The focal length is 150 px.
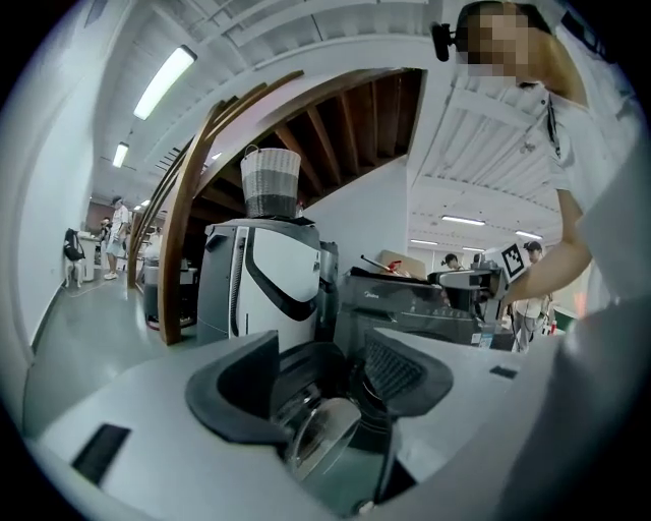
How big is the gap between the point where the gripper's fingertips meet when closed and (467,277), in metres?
0.27

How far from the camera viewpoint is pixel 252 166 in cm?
79.7

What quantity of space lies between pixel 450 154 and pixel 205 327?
10.820 ft

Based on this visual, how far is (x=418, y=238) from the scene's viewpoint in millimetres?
5789

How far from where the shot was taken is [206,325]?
2.352 feet

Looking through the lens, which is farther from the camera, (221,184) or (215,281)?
(221,184)

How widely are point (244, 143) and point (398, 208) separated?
73.32 inches

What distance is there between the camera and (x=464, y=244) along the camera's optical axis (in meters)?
5.04

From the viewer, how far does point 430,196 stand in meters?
2.99

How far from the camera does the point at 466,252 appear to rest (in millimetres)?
5586

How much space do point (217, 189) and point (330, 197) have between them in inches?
55.44

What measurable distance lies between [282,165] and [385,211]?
1.53m

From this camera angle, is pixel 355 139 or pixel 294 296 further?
pixel 355 139

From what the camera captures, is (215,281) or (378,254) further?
(378,254)

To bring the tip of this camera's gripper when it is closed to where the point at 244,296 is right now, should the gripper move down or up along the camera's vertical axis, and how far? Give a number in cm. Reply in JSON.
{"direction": "down", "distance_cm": 13.1}

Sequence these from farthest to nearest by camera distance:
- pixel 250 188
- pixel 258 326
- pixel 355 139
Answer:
pixel 355 139
pixel 250 188
pixel 258 326

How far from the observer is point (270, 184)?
831 mm

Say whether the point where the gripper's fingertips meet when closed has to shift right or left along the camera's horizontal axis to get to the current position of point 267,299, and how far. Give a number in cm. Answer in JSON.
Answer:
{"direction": "left", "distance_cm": 27.6}

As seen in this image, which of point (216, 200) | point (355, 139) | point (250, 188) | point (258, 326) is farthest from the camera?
point (355, 139)

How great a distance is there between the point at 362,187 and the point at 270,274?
6.000ft

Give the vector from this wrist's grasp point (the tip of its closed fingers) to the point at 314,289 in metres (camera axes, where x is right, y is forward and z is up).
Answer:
(-0.066, 0.791, -0.132)

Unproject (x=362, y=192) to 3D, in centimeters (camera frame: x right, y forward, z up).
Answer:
(52.1, 197.7, 90.1)

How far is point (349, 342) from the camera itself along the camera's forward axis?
49.5 centimetres

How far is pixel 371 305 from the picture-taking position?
1.571 ft

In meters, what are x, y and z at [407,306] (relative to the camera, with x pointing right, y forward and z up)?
(0.263, 0.442, -0.154)

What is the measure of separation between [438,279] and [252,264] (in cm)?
71.5

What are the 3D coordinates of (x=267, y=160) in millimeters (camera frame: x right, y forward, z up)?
(-339, 785, 580)
